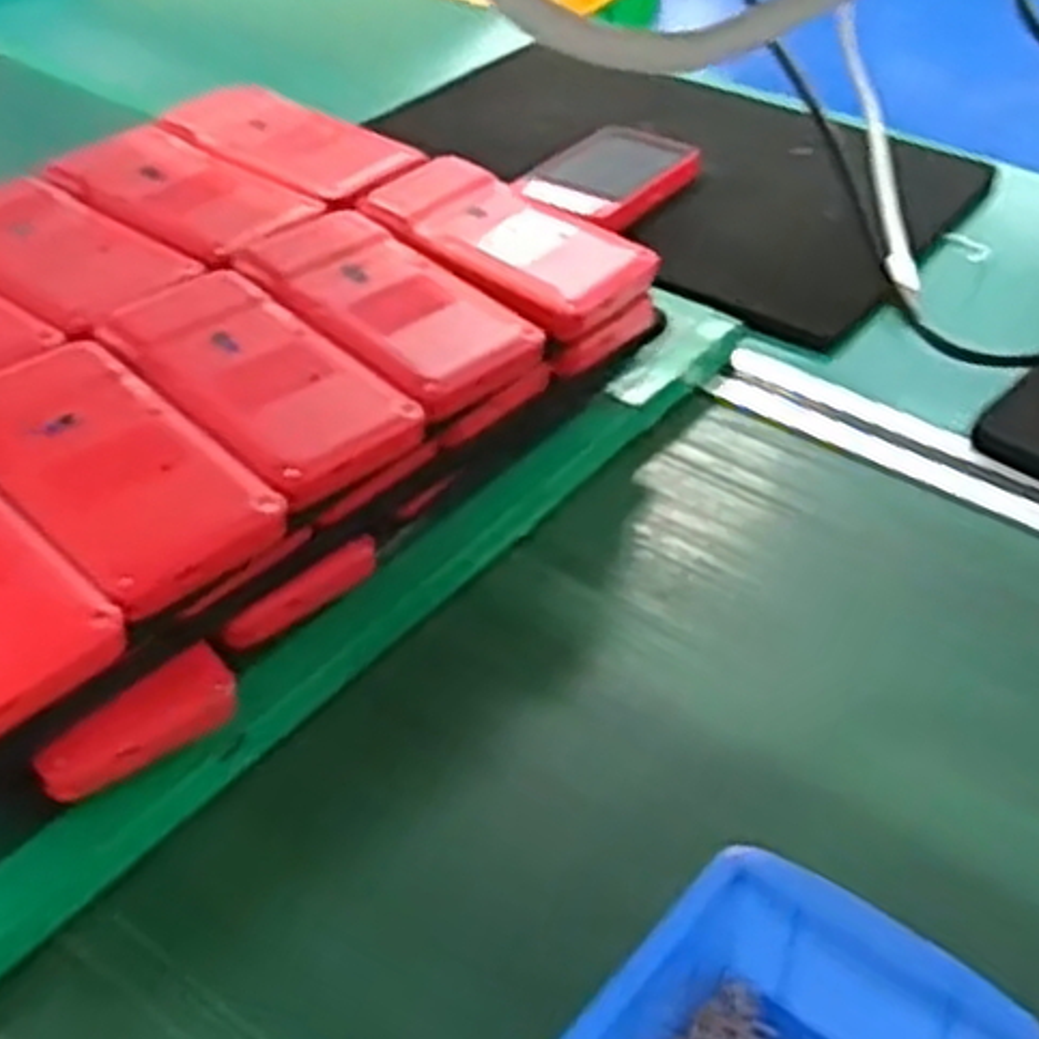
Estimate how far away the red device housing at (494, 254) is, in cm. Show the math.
Endpoints: (379, 186), (627, 308)
True span ~ 11.7 cm
Apparent span = sqrt((627 - 379)**2 + (308 - 186)**2) = 276 px
Focal length ~ 1400 px
Distance from the camera = focal length * true span / apparent span = 1400 * 11.7 / 276 = 59.3 cm
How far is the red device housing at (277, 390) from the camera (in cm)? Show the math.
Endpoints: (163, 288), (375, 472)
True span ~ 10.0 cm
Apparent span = sqrt((375 - 163)**2 + (472 - 288)**2) = 281 px
Distance from the camera = focal length * true span / apparent span = 1400 * 10.0 / 281 = 49.8 cm
